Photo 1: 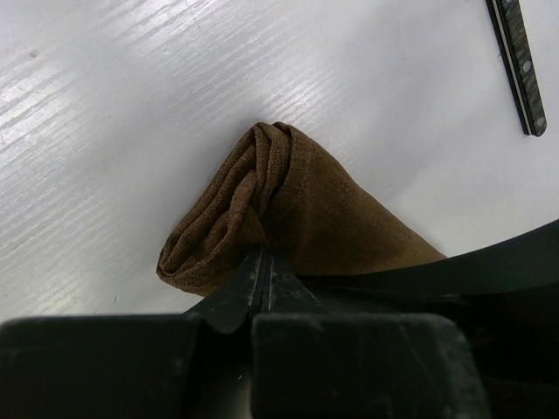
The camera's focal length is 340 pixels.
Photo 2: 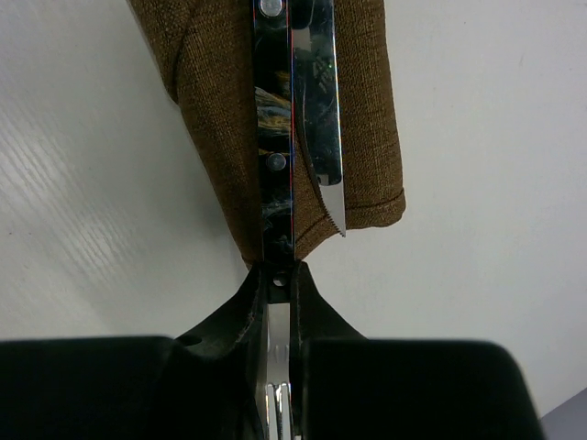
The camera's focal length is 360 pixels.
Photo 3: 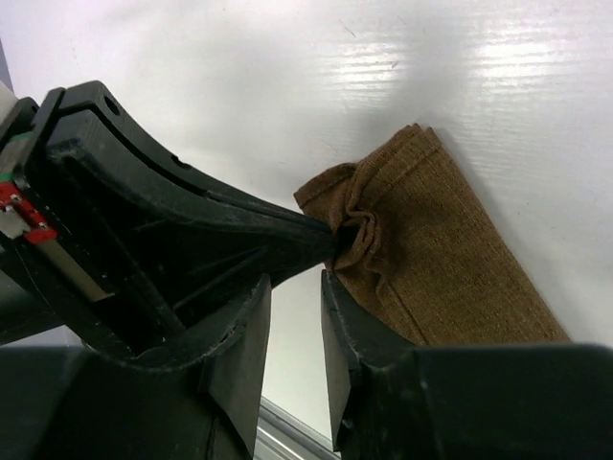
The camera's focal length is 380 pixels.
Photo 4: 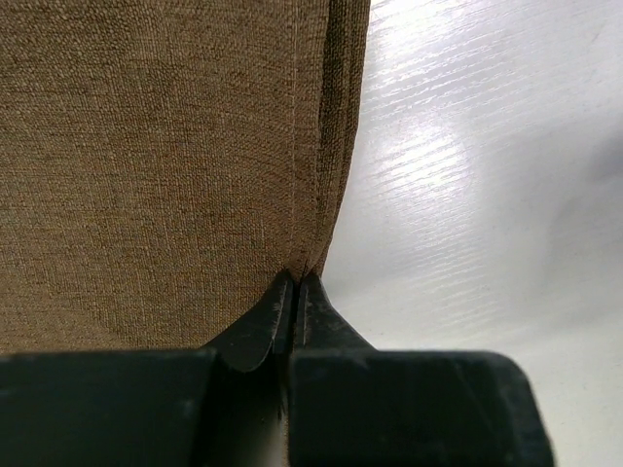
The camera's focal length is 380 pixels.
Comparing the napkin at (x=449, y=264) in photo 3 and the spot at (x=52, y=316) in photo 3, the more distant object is the napkin at (x=449, y=264) in photo 3.
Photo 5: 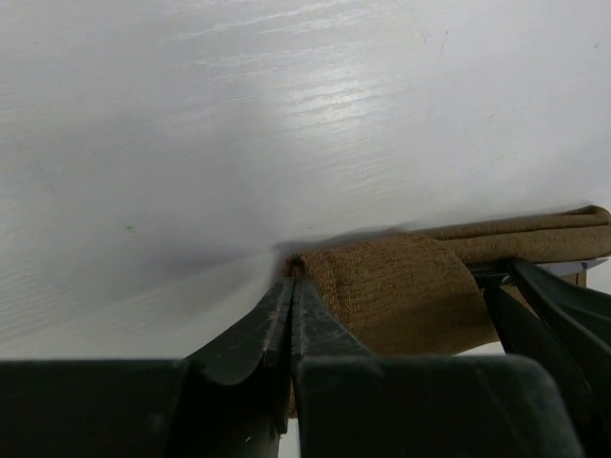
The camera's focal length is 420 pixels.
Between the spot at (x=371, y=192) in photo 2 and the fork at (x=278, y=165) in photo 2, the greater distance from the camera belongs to the spot at (x=371, y=192) in photo 2.
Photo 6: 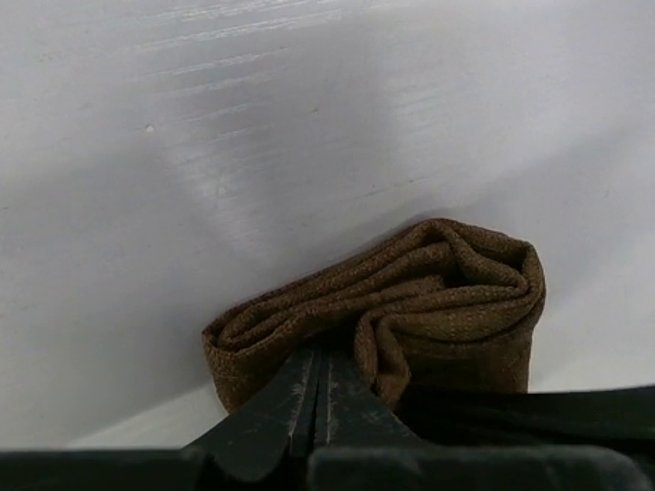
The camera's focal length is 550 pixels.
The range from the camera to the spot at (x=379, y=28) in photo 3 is 182 mm.
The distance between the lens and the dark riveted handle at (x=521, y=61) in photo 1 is 200 mm.
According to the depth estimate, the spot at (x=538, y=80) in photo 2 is 195 mm from the camera.
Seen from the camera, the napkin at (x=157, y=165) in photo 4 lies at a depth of 127 mm.
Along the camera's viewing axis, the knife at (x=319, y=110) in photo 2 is 133 mm out.
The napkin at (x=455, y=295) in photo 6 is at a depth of 137 mm.
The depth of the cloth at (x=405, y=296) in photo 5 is 178 mm.
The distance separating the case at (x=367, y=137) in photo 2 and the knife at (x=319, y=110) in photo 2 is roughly 22 mm.
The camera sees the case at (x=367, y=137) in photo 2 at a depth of 141 mm.
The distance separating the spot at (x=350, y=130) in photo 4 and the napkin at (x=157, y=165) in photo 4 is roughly 65 mm.
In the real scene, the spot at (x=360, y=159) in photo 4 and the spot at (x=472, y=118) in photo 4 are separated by 39 mm, point to point.
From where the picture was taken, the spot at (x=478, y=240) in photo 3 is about 173 mm away.
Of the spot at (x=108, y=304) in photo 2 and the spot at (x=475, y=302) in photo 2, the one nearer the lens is the spot at (x=108, y=304) in photo 2.
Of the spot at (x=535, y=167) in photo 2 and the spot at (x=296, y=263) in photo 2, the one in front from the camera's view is the spot at (x=296, y=263) in photo 2.
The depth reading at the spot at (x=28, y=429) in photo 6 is 123 mm.
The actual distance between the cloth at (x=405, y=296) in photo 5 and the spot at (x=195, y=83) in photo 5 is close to 118 mm.
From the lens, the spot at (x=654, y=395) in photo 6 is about 109 mm away.
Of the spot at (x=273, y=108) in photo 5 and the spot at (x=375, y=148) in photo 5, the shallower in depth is the spot at (x=273, y=108) in photo 5.
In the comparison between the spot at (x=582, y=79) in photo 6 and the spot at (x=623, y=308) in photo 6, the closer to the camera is the spot at (x=582, y=79) in photo 6.
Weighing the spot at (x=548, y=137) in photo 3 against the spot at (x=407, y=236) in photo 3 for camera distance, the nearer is the spot at (x=548, y=137) in photo 3.
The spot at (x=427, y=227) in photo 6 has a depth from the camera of 145 mm.
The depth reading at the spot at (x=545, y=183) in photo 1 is 276 mm.
